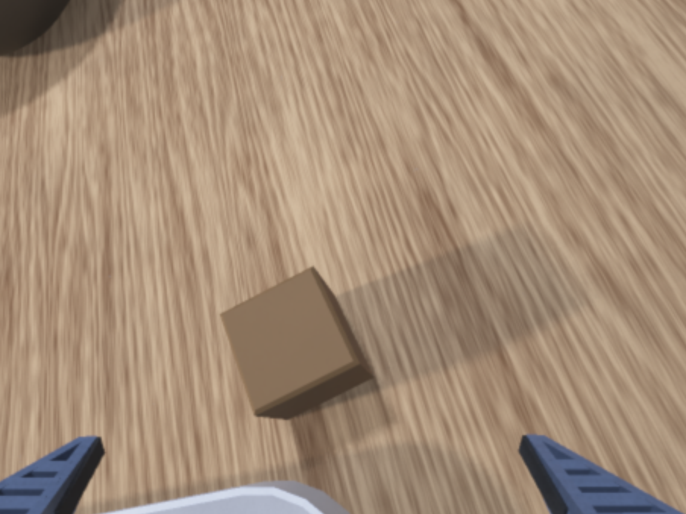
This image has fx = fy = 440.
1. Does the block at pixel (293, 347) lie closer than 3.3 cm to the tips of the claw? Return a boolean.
False
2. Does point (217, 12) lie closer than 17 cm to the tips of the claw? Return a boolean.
False
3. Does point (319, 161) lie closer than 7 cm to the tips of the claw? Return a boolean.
False
